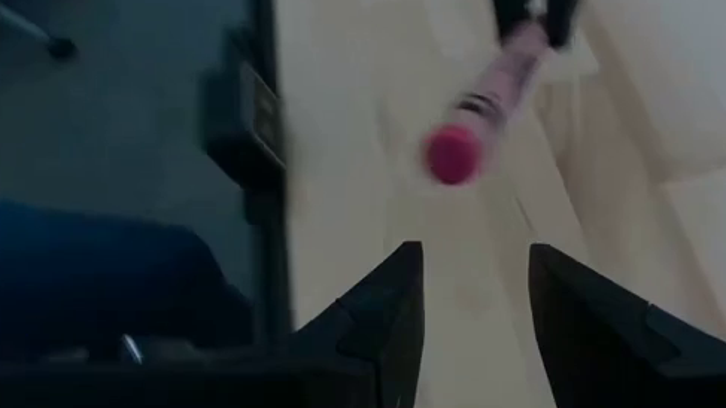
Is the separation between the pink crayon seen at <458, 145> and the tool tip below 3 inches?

yes

